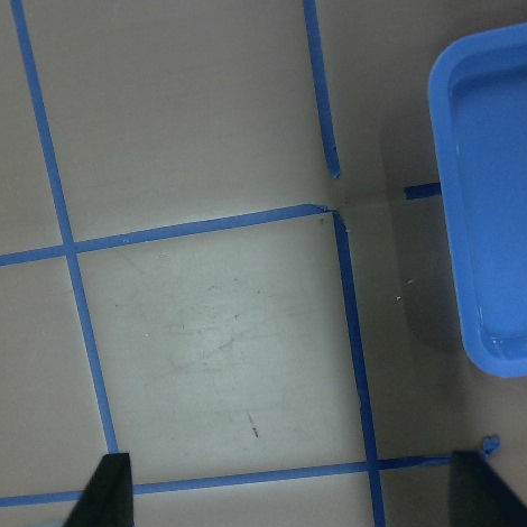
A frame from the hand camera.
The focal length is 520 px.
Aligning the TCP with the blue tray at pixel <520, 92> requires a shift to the right.
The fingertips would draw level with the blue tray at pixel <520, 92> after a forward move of 272 millimeters.
